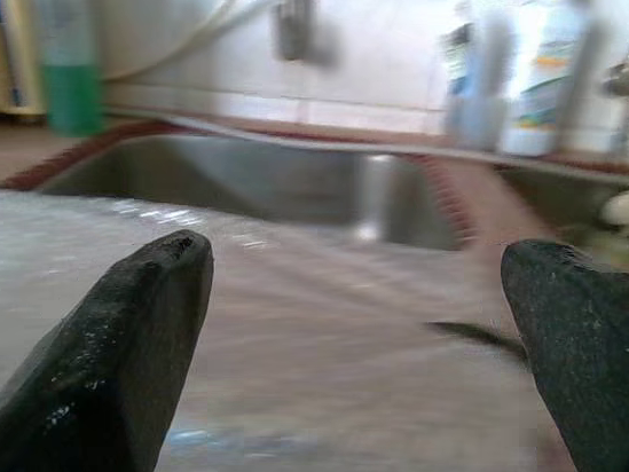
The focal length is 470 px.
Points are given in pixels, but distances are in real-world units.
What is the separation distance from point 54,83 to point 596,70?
2.231 ft

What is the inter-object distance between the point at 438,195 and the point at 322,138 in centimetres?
20.8

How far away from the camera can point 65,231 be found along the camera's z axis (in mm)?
282

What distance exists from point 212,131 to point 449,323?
46.7 centimetres

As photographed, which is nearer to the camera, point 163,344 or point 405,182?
point 163,344

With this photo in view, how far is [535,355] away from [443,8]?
0.63 m

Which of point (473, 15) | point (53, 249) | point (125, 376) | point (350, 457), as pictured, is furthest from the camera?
point (473, 15)

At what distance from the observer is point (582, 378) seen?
7.4cm

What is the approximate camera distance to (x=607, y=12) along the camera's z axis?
58.4 cm

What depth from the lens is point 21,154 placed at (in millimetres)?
469

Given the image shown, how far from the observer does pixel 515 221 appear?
41.0 cm

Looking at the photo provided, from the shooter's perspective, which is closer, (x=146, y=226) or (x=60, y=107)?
(x=146, y=226)

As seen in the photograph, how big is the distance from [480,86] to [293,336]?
1.503 feet

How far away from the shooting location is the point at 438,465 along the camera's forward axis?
0.17 m

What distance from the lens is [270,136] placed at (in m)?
0.61

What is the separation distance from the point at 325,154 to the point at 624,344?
561 mm

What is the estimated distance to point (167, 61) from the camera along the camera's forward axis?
653 mm

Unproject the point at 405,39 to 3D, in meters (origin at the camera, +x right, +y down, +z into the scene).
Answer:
(0.124, -0.271, 0.626)

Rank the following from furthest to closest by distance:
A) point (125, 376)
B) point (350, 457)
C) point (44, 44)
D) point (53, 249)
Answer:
1. point (44, 44)
2. point (53, 249)
3. point (350, 457)
4. point (125, 376)

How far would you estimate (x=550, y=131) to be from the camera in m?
0.59

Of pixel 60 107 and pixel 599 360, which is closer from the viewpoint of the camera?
pixel 599 360

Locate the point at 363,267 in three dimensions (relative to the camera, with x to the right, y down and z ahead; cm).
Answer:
(2.9, 1.9, 27.8)

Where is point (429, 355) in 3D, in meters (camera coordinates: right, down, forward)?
(0.053, 0.055, 0.215)
